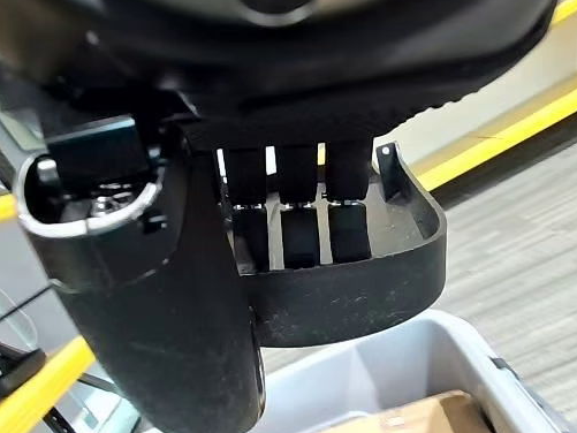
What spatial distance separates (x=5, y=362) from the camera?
0.907m

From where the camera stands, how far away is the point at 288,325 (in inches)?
4.30

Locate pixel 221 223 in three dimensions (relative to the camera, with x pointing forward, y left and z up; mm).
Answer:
(74, 14, -2)

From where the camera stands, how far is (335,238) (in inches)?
5.10

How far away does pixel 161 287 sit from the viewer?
0.204 feet

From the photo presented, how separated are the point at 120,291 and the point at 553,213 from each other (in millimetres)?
1597

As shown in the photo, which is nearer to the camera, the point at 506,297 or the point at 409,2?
the point at 409,2

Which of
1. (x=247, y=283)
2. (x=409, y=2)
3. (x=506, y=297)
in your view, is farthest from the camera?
(x=506, y=297)

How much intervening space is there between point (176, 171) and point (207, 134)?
1.3 centimetres

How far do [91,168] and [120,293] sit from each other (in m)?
0.022

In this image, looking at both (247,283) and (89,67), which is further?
(247,283)

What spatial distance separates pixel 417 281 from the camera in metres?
0.114

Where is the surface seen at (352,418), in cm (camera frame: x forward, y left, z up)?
(43.4, -8.0, -25.2)

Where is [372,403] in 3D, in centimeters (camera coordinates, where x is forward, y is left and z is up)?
(43.1, -10.2, -23.0)

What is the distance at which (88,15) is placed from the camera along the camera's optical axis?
46 mm

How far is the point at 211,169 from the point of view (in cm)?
7.1

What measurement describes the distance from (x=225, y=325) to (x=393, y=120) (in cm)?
5.6

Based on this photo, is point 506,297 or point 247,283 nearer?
point 247,283

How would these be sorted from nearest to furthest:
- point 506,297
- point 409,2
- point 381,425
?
point 409,2
point 381,425
point 506,297

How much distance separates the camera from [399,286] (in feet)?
0.370

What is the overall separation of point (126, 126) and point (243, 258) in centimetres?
7.5

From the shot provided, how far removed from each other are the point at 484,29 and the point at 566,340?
1039 millimetres

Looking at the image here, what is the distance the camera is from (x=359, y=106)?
0.214 ft
